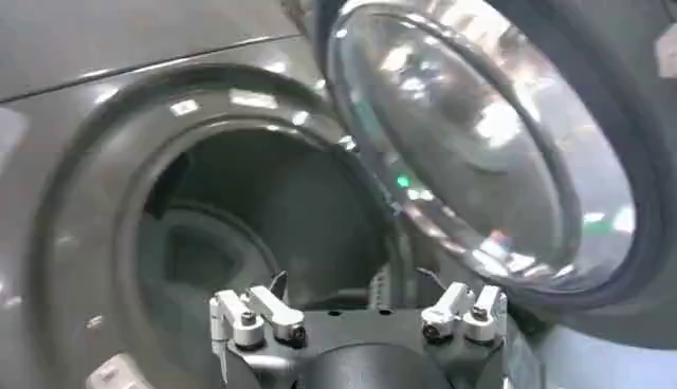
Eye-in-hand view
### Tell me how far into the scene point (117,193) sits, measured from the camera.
38.2 cm.

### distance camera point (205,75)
50.4 cm.

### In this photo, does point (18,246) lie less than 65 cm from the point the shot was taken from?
Yes.

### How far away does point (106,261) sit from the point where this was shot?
35.7 cm.

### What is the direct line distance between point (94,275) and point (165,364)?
11.5 cm.

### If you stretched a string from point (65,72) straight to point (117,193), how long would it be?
16.0 cm.

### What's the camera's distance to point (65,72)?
40.1 cm.

